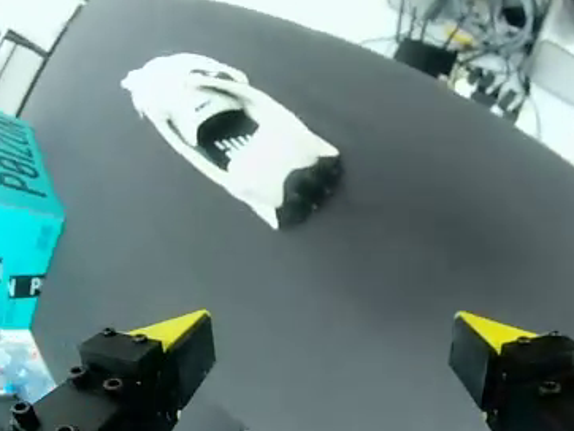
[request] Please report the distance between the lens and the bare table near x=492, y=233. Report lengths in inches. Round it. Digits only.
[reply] 10
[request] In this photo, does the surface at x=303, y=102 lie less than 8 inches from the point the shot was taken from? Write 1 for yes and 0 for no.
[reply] 0
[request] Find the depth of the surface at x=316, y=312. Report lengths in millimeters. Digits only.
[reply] 298
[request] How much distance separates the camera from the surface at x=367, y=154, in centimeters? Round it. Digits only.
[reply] 30
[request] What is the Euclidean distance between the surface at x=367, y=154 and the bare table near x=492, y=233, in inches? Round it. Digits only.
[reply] 5
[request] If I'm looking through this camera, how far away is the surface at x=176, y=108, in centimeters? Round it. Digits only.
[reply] 29
